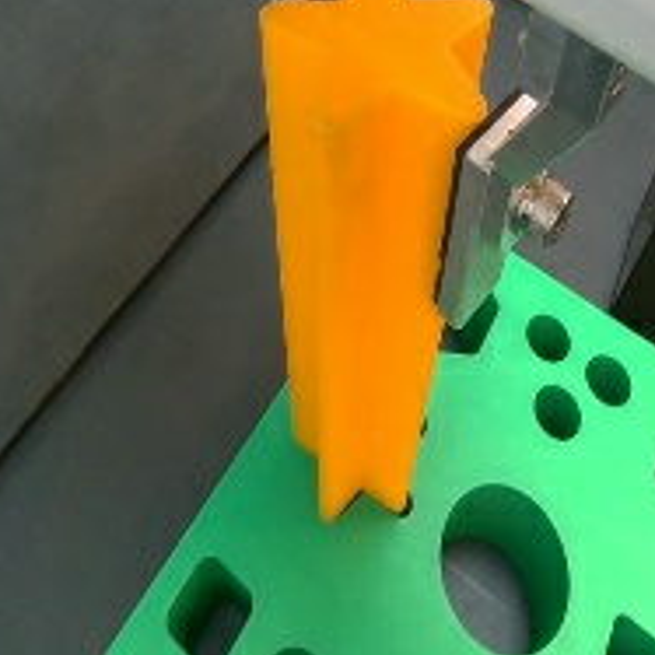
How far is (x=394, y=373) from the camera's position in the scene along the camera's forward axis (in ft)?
0.546

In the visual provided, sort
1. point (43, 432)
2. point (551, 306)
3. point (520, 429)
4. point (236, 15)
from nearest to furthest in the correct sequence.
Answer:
point (520, 429)
point (551, 306)
point (43, 432)
point (236, 15)

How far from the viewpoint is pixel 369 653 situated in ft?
0.672

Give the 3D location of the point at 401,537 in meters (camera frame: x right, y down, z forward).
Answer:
(0.030, 0.065, 0.224)

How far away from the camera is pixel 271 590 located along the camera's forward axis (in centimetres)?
21.5

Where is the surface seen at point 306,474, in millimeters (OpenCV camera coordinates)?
(-9, 47, 236)

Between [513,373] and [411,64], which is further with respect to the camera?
[513,373]

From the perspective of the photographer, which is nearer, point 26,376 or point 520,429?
point 520,429

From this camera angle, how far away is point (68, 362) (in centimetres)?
30.6

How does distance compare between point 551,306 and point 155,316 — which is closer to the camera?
point 551,306

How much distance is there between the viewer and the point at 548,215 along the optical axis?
4.20 inches

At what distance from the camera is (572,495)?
0.232 metres

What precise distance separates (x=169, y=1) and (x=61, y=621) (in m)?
0.272

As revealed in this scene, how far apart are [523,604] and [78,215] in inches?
11.03

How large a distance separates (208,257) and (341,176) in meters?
0.250

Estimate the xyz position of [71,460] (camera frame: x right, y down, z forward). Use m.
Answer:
(-0.134, 0.052, 0.292)

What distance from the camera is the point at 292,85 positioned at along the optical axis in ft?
0.409

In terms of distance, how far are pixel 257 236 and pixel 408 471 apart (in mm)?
197

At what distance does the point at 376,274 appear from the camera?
0.146 metres

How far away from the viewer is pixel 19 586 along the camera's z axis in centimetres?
26.3

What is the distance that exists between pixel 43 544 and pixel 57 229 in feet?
0.408

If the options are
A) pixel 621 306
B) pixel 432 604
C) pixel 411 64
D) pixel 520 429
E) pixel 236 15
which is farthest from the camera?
pixel 236 15

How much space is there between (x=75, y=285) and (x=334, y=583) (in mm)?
194
